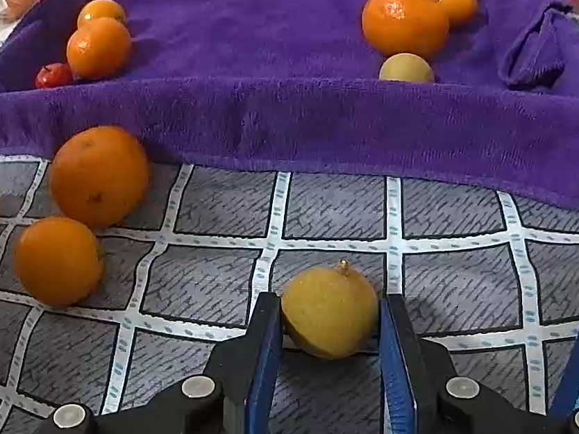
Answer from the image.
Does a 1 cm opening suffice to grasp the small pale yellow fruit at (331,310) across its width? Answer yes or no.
no
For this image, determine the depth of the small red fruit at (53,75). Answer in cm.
about 20 cm
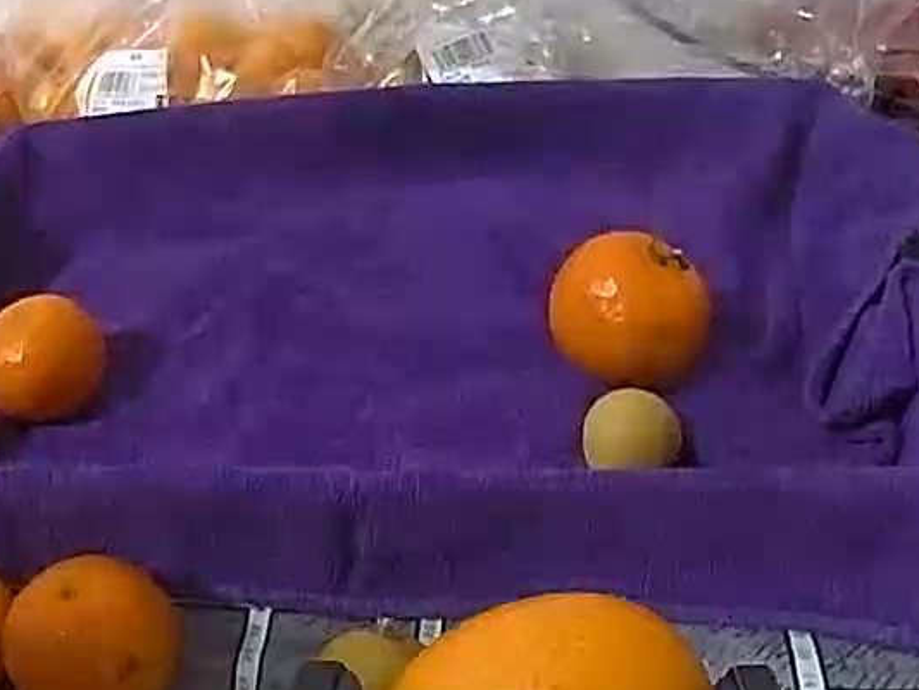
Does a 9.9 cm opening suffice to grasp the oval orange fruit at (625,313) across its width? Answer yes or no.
yes
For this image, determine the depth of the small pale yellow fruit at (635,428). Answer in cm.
about 26 cm
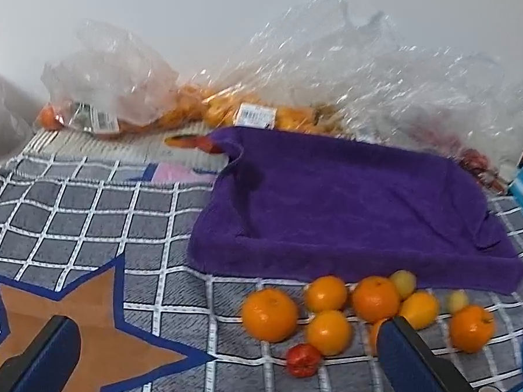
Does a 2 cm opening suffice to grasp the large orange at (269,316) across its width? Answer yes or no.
no
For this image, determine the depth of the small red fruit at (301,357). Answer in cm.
about 23 cm
